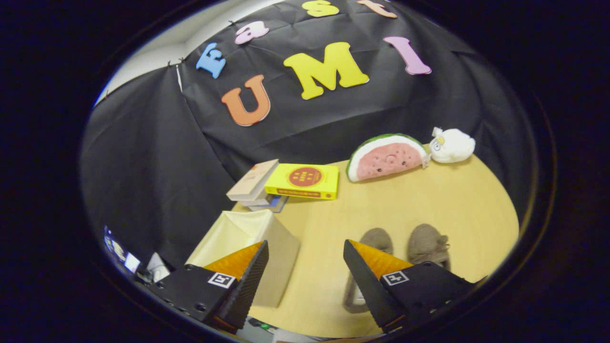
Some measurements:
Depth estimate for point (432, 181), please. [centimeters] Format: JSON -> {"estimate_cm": 39}
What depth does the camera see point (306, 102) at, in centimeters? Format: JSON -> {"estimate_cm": 73}
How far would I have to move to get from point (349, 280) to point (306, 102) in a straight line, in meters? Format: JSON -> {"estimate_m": 0.85}
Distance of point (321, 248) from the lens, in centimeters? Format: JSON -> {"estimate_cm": 36}
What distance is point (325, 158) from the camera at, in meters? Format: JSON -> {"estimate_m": 0.87}
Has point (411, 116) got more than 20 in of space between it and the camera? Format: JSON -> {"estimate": true}
